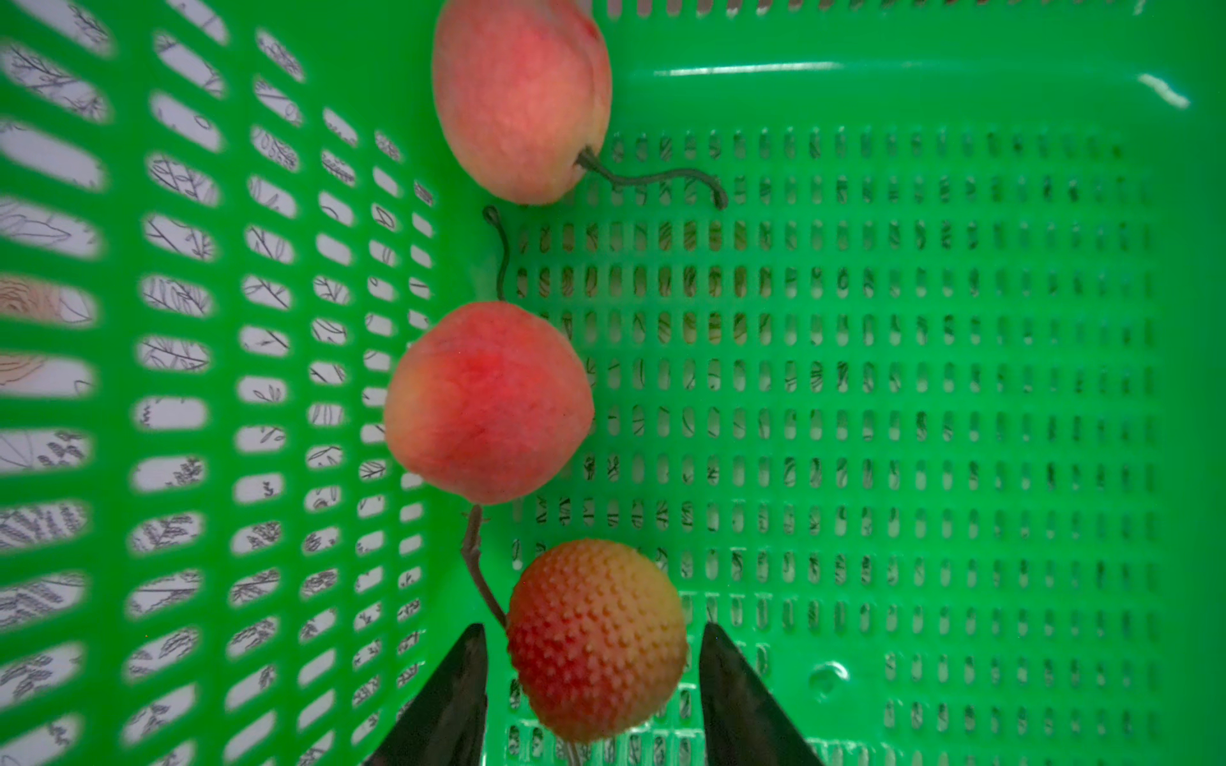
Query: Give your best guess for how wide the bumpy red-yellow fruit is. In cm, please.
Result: 3.7 cm.
